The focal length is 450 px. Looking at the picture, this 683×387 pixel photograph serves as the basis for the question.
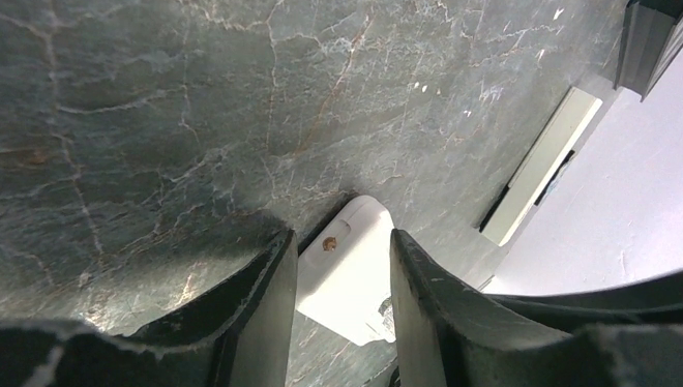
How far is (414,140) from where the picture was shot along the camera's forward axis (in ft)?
0.601

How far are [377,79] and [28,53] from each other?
9.2 cm

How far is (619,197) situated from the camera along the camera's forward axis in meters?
0.753

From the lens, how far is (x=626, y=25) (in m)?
0.383

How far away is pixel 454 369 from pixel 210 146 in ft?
0.224

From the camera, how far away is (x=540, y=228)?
818 millimetres

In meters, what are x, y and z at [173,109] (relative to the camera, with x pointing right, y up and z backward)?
(-0.032, 0.016, -0.086)

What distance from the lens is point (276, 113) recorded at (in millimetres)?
109

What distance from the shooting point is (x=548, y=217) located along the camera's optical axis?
809 millimetres

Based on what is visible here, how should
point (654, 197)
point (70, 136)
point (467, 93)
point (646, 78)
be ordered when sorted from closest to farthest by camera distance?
1. point (70, 136)
2. point (467, 93)
3. point (646, 78)
4. point (654, 197)

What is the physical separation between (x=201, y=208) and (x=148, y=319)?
0.117ft

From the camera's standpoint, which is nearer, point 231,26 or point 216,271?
point 231,26

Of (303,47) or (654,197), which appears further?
(654,197)

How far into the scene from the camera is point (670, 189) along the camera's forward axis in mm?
718

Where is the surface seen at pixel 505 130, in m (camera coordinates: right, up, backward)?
(0.107, 0.041, -0.288)

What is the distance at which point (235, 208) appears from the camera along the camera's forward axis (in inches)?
4.71

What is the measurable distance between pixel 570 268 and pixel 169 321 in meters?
0.857

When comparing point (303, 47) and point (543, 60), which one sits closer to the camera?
point (303, 47)

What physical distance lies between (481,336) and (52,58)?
7.5cm

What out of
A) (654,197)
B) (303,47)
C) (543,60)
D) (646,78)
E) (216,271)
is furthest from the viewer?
(654,197)

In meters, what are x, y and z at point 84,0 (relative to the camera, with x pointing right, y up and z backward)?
(-0.037, 0.028, -0.063)

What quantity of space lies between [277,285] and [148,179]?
3.8cm

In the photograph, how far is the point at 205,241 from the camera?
119 mm
